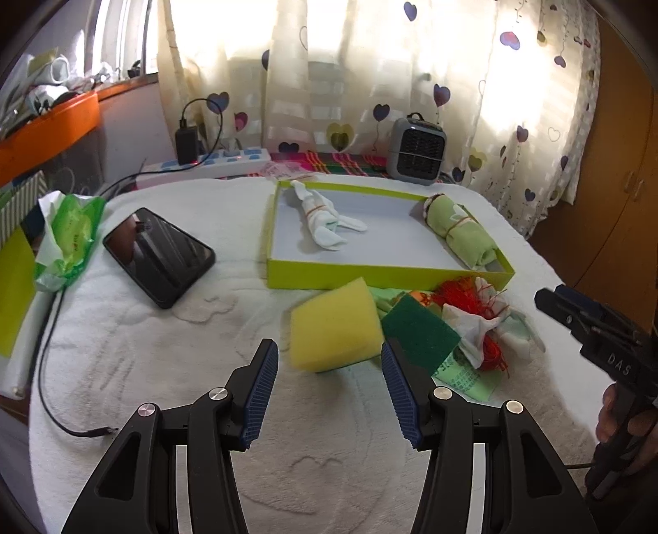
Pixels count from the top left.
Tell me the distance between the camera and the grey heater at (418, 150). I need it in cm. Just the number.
42.2

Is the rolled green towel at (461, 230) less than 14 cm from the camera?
No

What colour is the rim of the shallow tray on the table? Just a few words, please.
Lime green

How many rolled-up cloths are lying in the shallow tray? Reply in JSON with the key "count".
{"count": 2}

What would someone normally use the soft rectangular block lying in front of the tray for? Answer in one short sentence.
It is a sponge, normally used for washing and wiping things clean.

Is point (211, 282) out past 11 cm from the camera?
Yes

